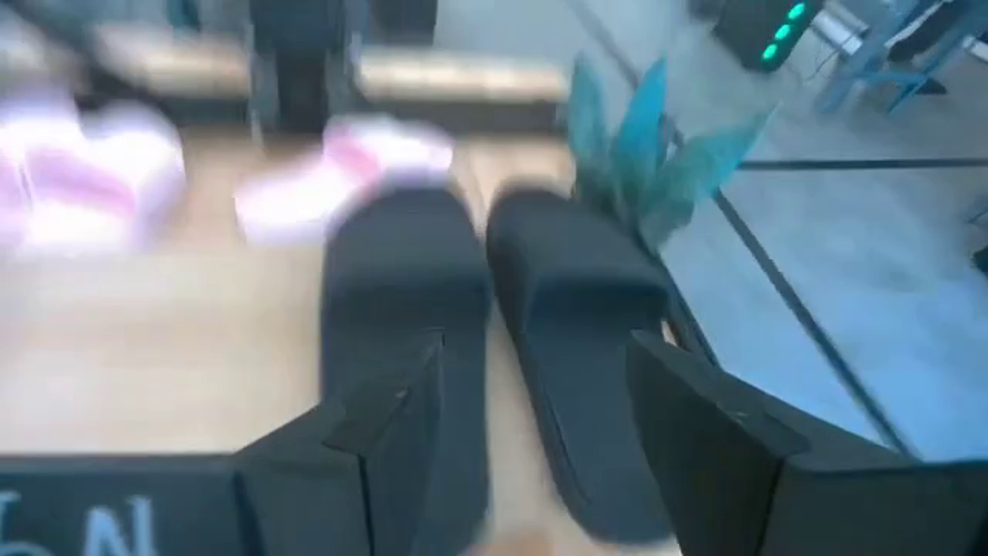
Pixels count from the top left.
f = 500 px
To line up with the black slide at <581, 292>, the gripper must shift right.
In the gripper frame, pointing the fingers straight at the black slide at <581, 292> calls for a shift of 3.8 cm right and 5.1 cm down.
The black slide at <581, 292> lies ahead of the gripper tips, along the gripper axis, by 16.2 cm.
